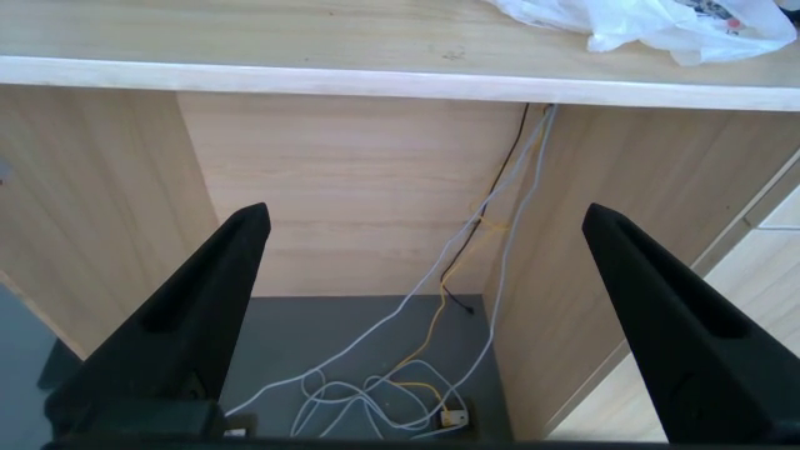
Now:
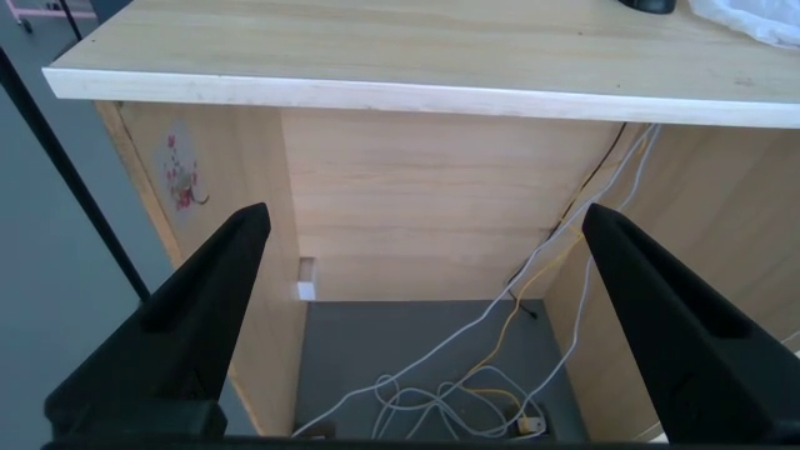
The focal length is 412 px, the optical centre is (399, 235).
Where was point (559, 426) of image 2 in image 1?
[483, 419]
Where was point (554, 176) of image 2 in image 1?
[466, 169]
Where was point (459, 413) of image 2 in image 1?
[382, 405]
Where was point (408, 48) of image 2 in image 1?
[93, 25]
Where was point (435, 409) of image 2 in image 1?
[359, 402]
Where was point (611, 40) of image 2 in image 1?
[329, 17]
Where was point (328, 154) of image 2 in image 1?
[234, 148]
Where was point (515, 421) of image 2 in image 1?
[437, 414]
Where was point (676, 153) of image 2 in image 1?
[568, 142]
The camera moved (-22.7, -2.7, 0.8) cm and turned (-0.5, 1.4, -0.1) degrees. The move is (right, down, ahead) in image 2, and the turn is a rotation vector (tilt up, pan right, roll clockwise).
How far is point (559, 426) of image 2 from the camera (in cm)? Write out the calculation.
In image 1: (483, 419)
Lens distortion: small
Corrected for the turn = (483, 419) rotated by (0.5, -1.4, 0.1) degrees = (472, 414)
Disparity in x = 472 − 559 = -87 px
Pixels from centre = 472 − 399 = 73 px
Depth = (focal length × move right − pixels from centre × move ahead) / disparity = (412 × (-22.7) − 73 × 0.8) / (-87) = (-9352.4 − 58.4) / (-87) = -9410.8 / (-87) = 108.2 cm
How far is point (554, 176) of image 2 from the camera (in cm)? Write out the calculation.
In image 1: (466, 169)
Lens distortion: small
Corrected for the turn = (466, 169) rotated by (0.5, -1.4, 0.1) degrees = (456, 166)
Disparity in x = 456 − 554 = -98 px
Pixels from centre = 456 − 399 = 57 px
Depth = (focal length × move right − pixels from centre × move ahead) / disparity = (412 × (-22.7) − 57 × 0.8) / (-98) = (-9352.4 − 45.6) / (-98) = -9398 / (-98) = 95.9 cm
